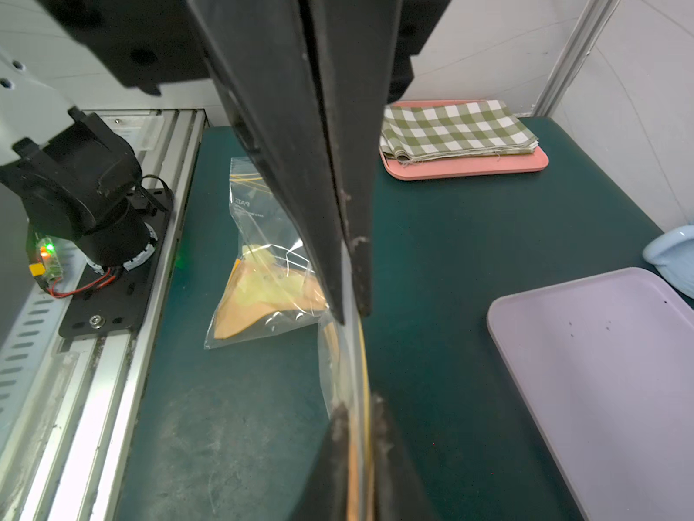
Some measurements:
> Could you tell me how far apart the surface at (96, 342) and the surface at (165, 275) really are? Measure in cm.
Around 9 cm, point to point.
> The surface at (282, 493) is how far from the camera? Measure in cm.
It's about 7 cm away.
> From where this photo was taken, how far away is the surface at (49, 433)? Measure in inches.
About 10 in.
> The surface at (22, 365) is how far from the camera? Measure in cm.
I'd say 29 cm.
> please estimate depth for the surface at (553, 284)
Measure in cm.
38 cm.
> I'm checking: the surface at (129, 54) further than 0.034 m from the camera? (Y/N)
Y
